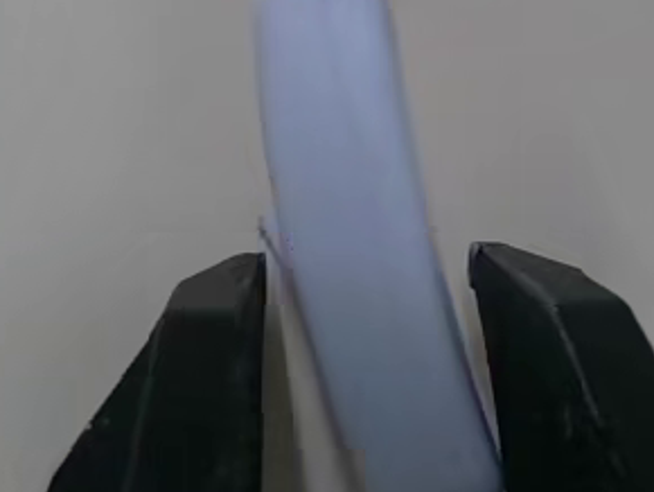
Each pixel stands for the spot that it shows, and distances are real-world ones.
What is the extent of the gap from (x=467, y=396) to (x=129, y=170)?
0.049 m

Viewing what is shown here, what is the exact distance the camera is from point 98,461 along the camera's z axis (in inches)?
2.67

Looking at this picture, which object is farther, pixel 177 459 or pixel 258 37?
pixel 258 37

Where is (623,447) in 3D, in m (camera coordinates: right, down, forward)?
(0.021, 0.014, 0.065)

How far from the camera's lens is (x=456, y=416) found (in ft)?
0.285

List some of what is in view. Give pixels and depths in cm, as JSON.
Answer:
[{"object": "switch", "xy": [361, 267], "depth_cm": 8.7}]

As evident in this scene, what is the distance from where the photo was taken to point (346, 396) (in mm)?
88

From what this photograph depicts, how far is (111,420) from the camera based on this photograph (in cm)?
7.0

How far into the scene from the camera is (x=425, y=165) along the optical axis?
0.111 meters

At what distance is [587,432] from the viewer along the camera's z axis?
0.225ft

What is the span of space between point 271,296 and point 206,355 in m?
0.034

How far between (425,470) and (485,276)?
0.020 metres

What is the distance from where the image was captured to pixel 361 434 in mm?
87

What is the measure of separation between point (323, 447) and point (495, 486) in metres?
0.023

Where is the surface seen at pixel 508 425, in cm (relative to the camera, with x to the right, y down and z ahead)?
(1.7, 1.7, 8.7)

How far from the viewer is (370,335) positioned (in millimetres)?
88
